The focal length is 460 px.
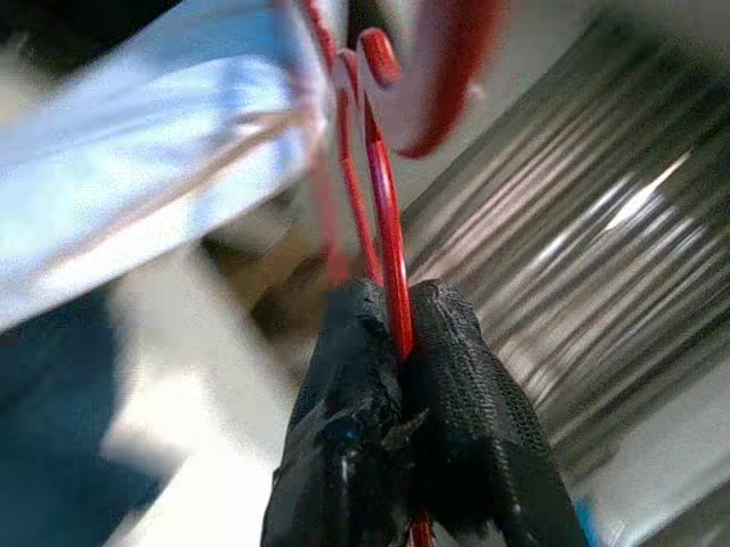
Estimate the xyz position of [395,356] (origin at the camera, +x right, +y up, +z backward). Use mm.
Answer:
(5, -13, -71)

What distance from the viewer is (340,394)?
0.061 meters

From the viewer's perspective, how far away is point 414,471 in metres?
0.062

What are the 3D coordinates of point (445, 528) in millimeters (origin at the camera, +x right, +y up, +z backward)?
(10, -33, -59)

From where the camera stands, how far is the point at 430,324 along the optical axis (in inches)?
2.87

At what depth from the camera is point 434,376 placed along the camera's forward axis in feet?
0.213

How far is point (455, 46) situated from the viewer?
0.232 ft

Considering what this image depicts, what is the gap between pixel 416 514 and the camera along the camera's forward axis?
0.205 feet

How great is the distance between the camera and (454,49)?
0.233 feet

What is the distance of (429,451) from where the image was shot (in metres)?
0.060

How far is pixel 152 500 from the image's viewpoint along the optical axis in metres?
0.393
